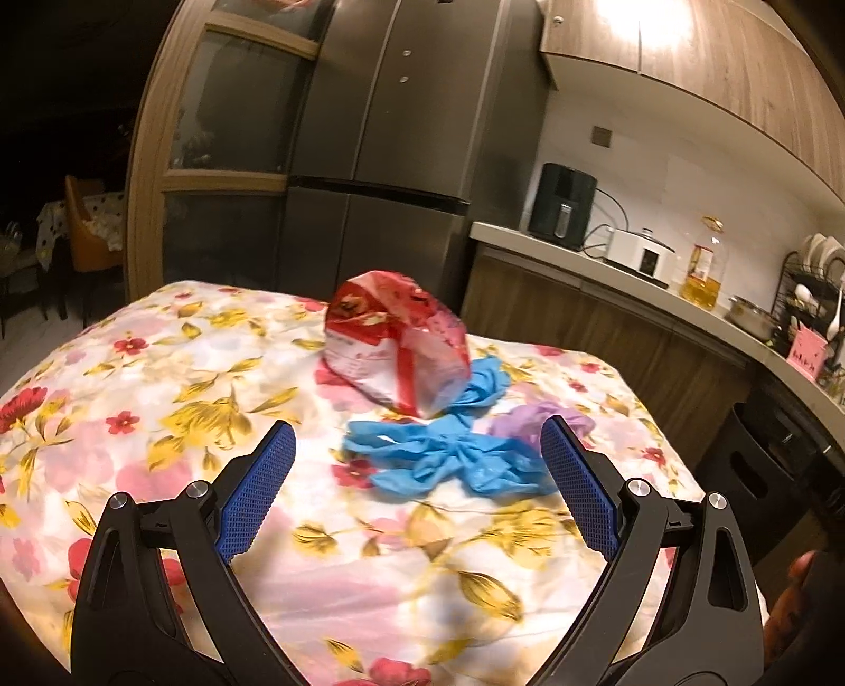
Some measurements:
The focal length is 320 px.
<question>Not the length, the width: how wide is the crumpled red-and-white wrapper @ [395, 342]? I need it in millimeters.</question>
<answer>I'd say 144 millimeters.</answer>
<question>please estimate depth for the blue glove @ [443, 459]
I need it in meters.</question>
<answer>Maybe 0.200 meters.</answer>
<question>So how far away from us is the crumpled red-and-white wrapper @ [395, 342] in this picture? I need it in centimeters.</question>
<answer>It's 27.4 centimeters away.</answer>
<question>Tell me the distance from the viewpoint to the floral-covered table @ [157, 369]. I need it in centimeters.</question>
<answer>It's 21.5 centimeters away.</answer>
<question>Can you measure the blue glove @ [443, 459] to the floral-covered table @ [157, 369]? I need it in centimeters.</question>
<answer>Roughly 25.4 centimeters.</answer>
